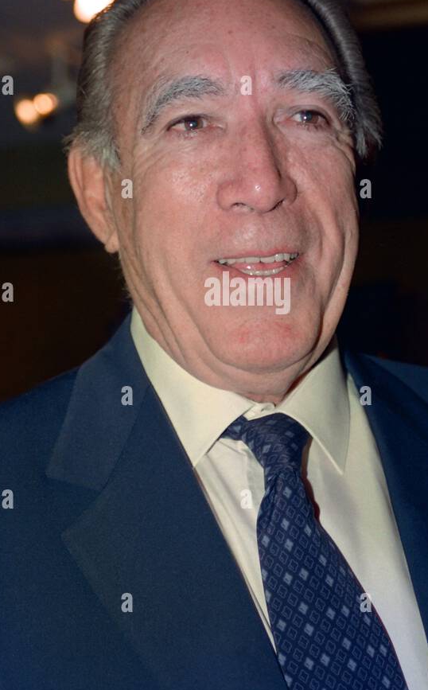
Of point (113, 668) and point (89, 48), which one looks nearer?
point (113, 668)

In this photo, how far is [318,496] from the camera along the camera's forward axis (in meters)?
1.39

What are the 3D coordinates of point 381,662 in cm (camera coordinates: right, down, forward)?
(21, 40, 130)

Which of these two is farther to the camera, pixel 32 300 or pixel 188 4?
pixel 32 300

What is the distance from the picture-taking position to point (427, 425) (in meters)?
1.53

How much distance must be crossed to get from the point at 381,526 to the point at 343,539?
6 cm

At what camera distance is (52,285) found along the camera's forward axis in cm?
277

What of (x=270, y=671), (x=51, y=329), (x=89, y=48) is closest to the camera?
(x=270, y=671)

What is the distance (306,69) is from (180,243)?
292mm

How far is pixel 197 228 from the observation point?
54.1 inches

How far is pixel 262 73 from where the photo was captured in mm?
1353

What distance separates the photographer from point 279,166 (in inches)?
53.3

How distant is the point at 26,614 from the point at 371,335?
1.41 meters

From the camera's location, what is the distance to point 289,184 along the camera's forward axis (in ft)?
4.47

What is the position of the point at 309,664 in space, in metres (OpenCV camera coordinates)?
(0.12, 0.39, 1.27)

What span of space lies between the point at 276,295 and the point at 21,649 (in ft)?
1.79

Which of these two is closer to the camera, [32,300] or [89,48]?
[89,48]

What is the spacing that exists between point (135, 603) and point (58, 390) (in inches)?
12.7

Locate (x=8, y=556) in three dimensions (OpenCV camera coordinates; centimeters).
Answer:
(-25, 26, 127)

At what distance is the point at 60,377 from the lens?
1.48 meters

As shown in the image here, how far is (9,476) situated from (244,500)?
0.30 metres

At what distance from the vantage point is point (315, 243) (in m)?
1.38

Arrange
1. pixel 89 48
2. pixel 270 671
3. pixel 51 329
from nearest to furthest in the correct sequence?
pixel 270 671 → pixel 89 48 → pixel 51 329
